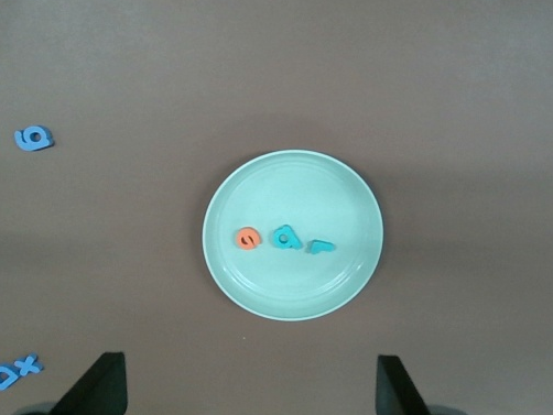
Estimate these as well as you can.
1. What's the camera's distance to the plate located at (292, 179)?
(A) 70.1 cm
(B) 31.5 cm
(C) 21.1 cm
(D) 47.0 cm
(D)
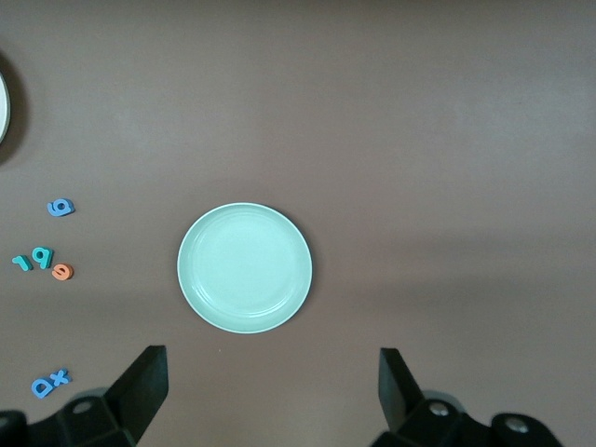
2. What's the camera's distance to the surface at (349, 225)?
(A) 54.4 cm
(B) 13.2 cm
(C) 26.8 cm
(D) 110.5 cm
(A)
